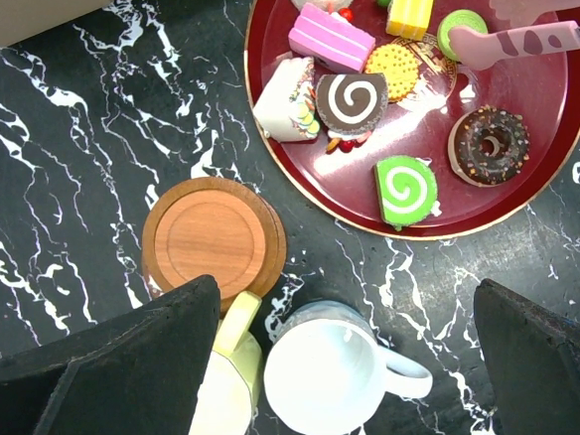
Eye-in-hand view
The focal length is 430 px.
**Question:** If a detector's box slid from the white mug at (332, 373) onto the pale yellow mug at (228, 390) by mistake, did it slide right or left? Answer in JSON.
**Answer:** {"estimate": "left"}

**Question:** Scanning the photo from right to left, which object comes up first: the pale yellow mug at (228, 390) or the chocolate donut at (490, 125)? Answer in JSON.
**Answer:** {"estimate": "the chocolate donut"}

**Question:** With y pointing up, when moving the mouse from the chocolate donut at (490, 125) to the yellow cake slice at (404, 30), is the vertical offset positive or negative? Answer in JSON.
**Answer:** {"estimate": "positive"}

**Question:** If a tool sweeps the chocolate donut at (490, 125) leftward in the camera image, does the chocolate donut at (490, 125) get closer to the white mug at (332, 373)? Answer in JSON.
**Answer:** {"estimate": "yes"}

